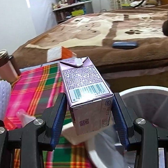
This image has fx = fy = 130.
is the purple carton at (88, 93) thinner than 57 millimetres across
=> Yes
What's the camera depth reading for the purple carton at (88, 93), in millimeters?
=> 103 millimetres
